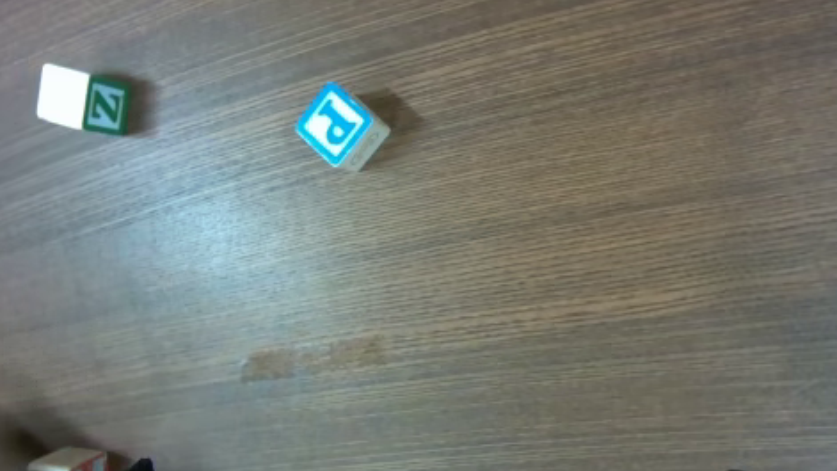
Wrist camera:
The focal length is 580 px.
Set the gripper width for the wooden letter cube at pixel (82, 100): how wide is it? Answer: 2.9 cm.
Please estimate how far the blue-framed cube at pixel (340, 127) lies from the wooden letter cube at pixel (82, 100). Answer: 14.8 cm.
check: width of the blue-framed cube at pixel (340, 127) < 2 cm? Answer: No.
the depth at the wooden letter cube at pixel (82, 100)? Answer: 30.5 cm.
